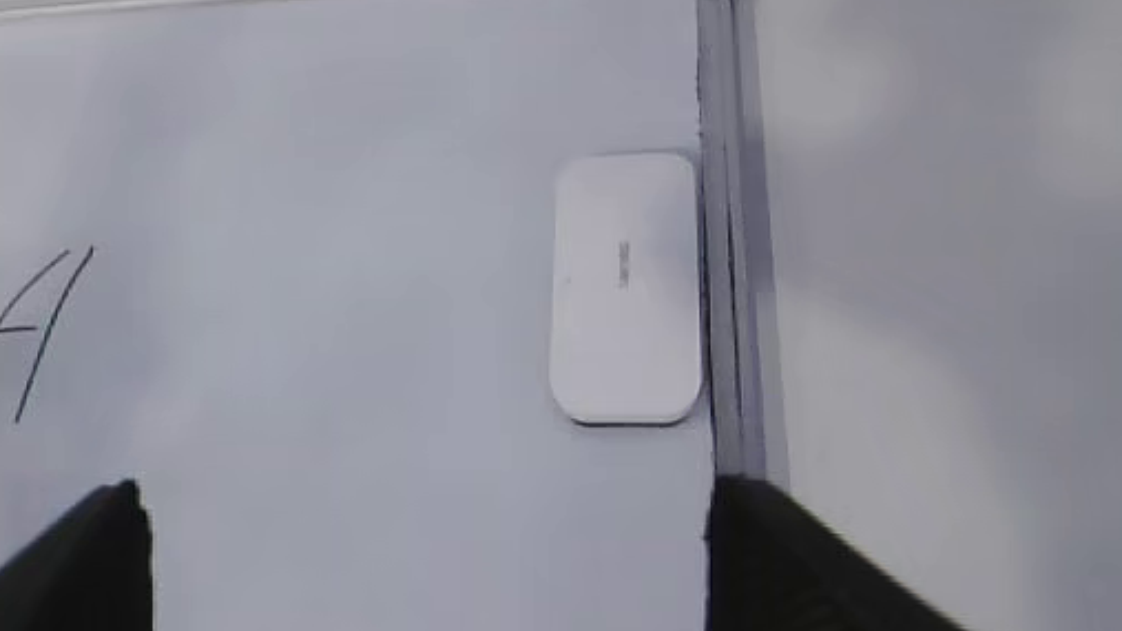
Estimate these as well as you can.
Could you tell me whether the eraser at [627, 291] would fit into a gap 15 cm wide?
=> Yes.
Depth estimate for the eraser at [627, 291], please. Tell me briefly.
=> Close to 46.4 cm.
